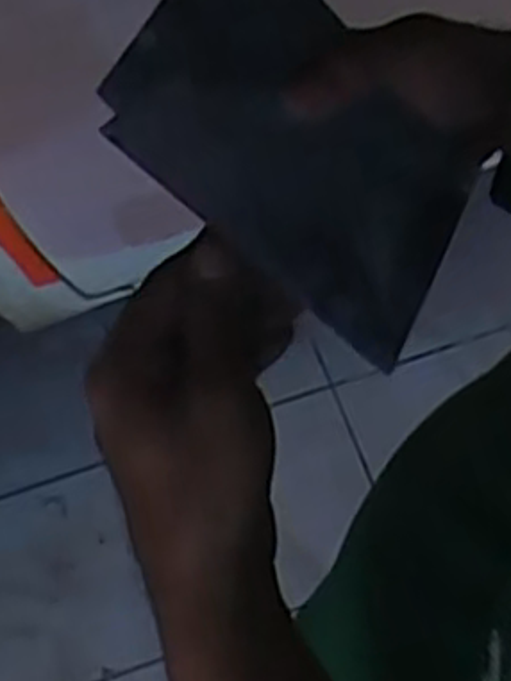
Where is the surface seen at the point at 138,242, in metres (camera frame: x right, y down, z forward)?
(-0.144, -0.121, 1.310)

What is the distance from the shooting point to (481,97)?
0.442 m

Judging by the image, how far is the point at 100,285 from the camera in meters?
1.338

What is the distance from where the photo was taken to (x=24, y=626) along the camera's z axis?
1.510 m

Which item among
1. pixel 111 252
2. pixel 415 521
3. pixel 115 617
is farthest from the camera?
pixel 115 617

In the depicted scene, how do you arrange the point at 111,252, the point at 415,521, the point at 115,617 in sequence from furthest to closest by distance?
the point at 115,617
the point at 111,252
the point at 415,521

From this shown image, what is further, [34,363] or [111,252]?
[34,363]

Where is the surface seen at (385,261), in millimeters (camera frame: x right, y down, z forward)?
(51, -31, 421)

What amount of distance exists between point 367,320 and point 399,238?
35mm

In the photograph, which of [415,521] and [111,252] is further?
[111,252]

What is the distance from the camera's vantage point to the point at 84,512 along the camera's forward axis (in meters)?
1.586

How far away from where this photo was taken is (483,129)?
0.446 meters

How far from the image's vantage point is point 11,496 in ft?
5.213

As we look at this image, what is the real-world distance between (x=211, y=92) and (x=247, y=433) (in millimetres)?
130

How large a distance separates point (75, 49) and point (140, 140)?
0.673 metres

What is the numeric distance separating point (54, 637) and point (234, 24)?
125.4 cm

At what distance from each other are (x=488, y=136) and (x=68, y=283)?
0.918 metres

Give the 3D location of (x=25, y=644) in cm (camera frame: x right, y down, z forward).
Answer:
(-31.4, 41.4, 149.9)

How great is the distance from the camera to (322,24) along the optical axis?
418 mm

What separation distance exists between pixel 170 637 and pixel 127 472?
0.059m

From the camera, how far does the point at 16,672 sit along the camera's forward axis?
58.03 inches

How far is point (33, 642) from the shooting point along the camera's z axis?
150.1cm
